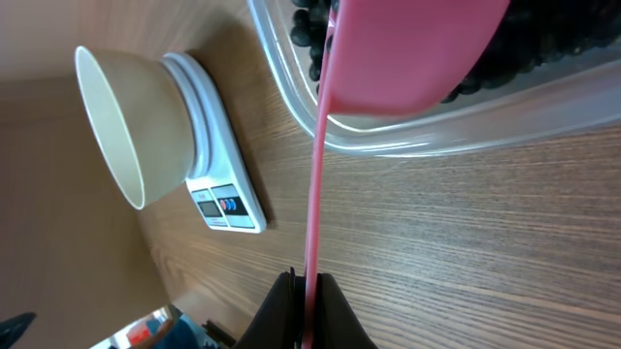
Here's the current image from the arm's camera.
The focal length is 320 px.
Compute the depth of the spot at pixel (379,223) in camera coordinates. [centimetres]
Close to 22.6 centimetres.

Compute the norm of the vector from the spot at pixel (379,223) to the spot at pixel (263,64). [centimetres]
About 16.0 centimetres apart.

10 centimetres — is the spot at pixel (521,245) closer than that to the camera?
no

